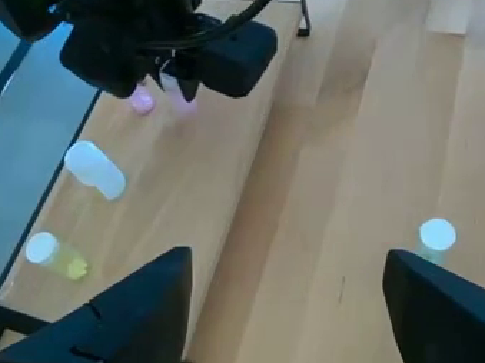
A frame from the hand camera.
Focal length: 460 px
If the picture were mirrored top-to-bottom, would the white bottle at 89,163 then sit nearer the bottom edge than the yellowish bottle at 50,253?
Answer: yes
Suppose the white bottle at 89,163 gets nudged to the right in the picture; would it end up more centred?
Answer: yes
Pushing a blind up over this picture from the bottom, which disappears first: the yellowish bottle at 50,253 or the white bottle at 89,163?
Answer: the yellowish bottle
